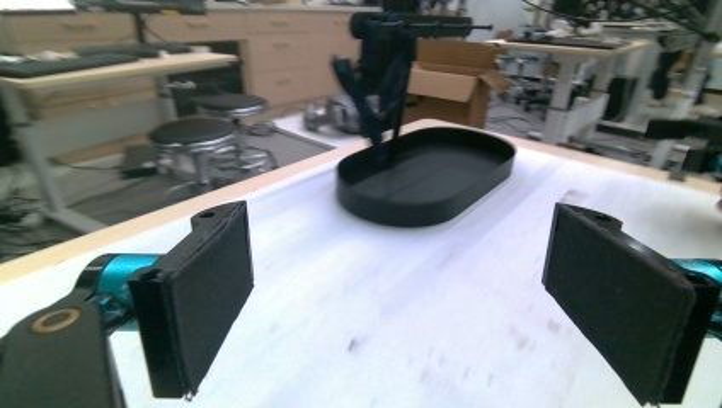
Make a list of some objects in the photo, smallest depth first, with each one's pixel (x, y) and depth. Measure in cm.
white desk: [343, 310]; 27.8 cm
black oval tray: [433, 175]; 50.2 cm
black round stool: [200, 140]; 129.3 cm
white desk: [38, 141]; 142.1 cm
black round stool: [234, 107]; 165.2 cm
wooden drawer cabinet: [21, 33]; 178.1 cm
white desk: [566, 118]; 193.2 cm
wooden drawer cabinet: [55, 102]; 193.4 cm
cardboard box: [450, 80]; 200.1 cm
wooden drawer cabinet: [230, 26]; 256.1 cm
white desk: [327, 136]; 262.0 cm
wooden drawer cabinet: [256, 21]; 269.4 cm
wooden drawer cabinet: [266, 51]; 284.4 cm
wooden drawer cabinet: [278, 87]; 304.9 cm
wooden drawer cabinet: [331, 36]; 327.7 cm

